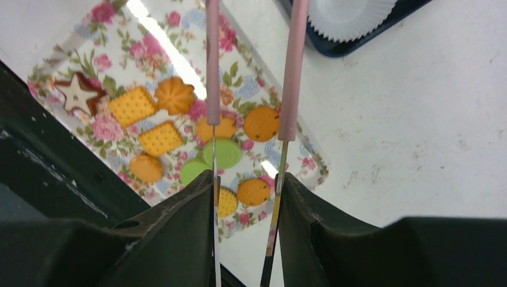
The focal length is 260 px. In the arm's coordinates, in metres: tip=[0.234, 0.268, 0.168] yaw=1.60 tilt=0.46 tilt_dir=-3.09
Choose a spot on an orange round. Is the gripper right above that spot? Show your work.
Orange round: at (261, 125)
Where the gripper would land: (249, 103)
Offset right in the picture ≈ 0.013 m
Offset up in the picture ≈ -0.023 m
Picture right, in the arm's axes = (cos(yaw), sin(yaw)) = (cos(1.60), sin(1.60)) = (-0.029, 1.000)
Picture up, in the arm's axes = (-sin(yaw), cos(yaw)) = (-1.000, -0.029)
Move = offset right · picture right + offset up · picture up = 0.013 · (-0.029, 1.000) + (-0.023) · (-1.000, -0.029) = (0.023, 0.014) m
Goal = tip + move = (0.234, 0.268) + (0.023, 0.014) = (0.257, 0.282) m
Length of the move = √(0.023² + 0.014²) = 0.027 m
Lined up (within 0.02 m)? 0.027 ≥ 0.02, so no
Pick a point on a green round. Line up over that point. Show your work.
Green round: at (194, 167)
Where the gripper would land: (249, 103)
Offset right in the picture ≈ -0.066 m
Offset up in the picture ≈ -0.077 m
Picture right, in the arm's axes = (cos(yaw), sin(yaw)) = (cos(1.60), sin(1.60)) = (-0.029, 1.000)
Picture up, in the arm's axes = (-sin(yaw), cos(yaw)) = (-1.000, -0.029)
Move = offset right · picture right + offset up · picture up = -0.066 · (-0.029, 1.000) + (-0.077) · (-1.000, -0.029) = (0.079, -0.064) m
Goal = tip + move = (0.234, 0.268) + (0.079, -0.064) = (0.313, 0.204) m
Length of the move = √(0.079² + (-0.064)²) = 0.102 m
Lined up to begin with (within 0.02 m)? 0.102 ≥ 0.02, so no
